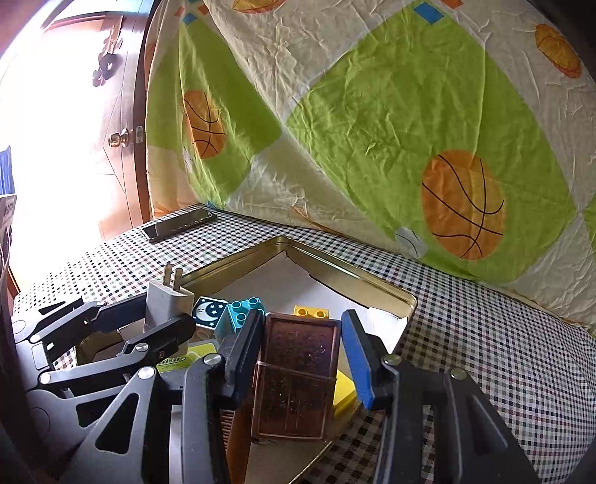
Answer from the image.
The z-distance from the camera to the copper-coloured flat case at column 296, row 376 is 10 centimetres.
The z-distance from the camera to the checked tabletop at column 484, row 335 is 22 centimetres.
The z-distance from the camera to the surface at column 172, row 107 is 42 centimetres.
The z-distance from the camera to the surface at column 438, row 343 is 22 centimetres.
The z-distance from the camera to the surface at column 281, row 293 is 27 centimetres.
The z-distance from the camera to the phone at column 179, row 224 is 42 centimetres.
